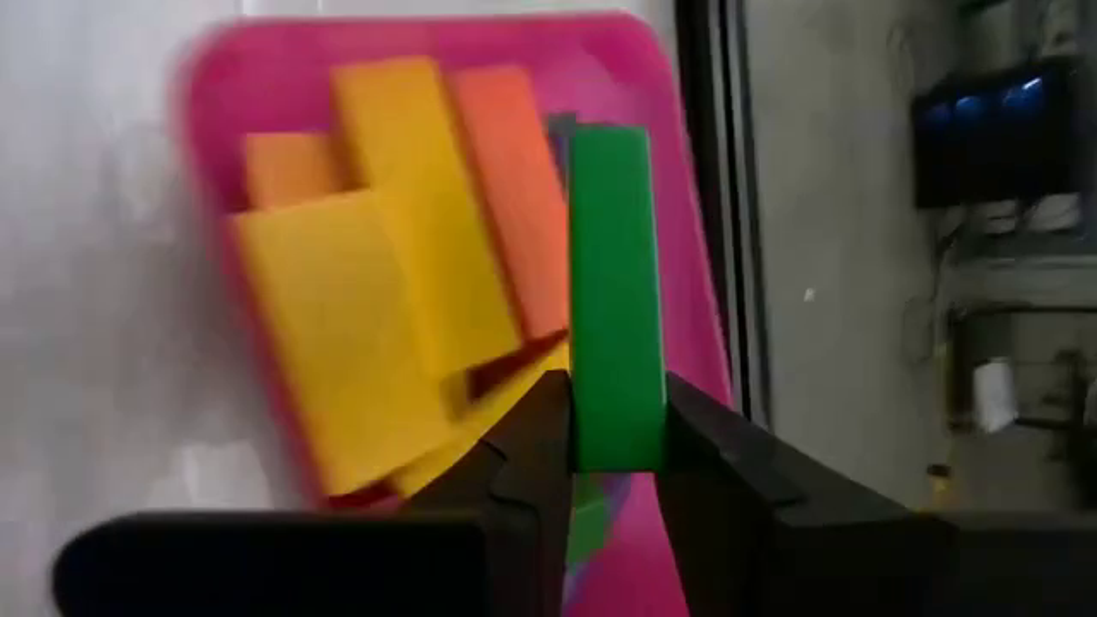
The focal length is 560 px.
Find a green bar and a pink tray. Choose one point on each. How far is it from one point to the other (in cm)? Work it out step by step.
Green bar: pixel (612, 257), depth ≈ 9.2 cm
Pink tray: pixel (429, 50), depth ≈ 13.3 cm
Gap across the image ≈ 6.6 cm
Depth gap = 13.3 - 9.2 = 4.1 cm
Straight-line distance = √(gap across the image² + depth gap²) = √(6.6² + 4.1²) = 7.8 cm
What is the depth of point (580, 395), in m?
0.09
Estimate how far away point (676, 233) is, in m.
0.18
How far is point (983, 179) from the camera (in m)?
1.97
